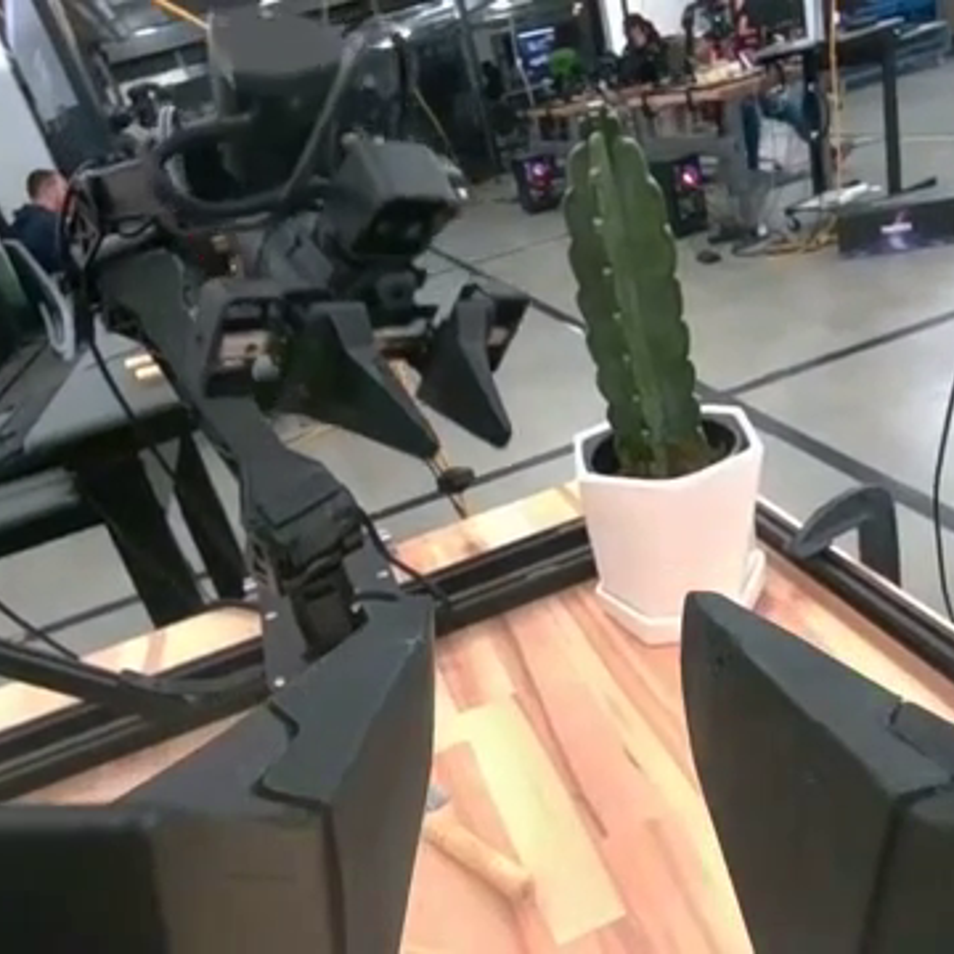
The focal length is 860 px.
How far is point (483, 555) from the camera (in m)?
0.786
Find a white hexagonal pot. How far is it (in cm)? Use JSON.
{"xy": [677, 547], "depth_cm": 59.7}
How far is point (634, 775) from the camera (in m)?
0.537
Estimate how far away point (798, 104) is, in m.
4.846
